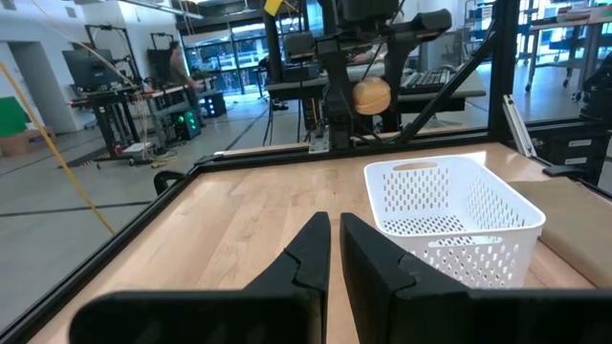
Could you estimate how far the spot at pixel (x=419, y=304) is from the camera?
It's 4.9 cm away.
Could you estimate how far the spot at pixel (x=578, y=33) is from the camera?
It's 327.7 cm away.
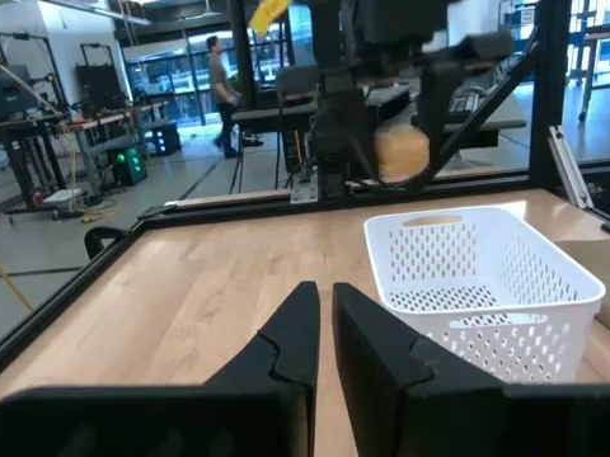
Could you estimate how far the spot at pixel (x=95, y=125) is from the camera?
It's 387.0 cm away.
Could you estimate how far the spot at pixel (x=254, y=127) is from the camera?
It's 121.5 cm away.
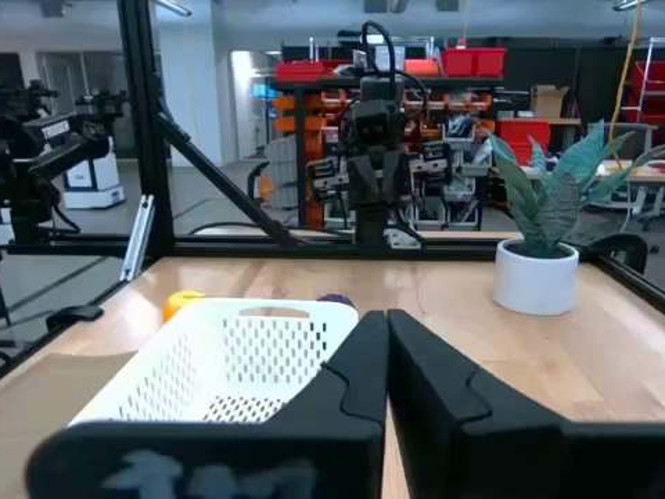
Could you estimate how far the spot at pixel (x=104, y=279) is from the camera?
It's 291.1 cm away.
Could you estimate how far the spot at pixel (x=222, y=135) is from the camera?
It's 492.7 cm away.
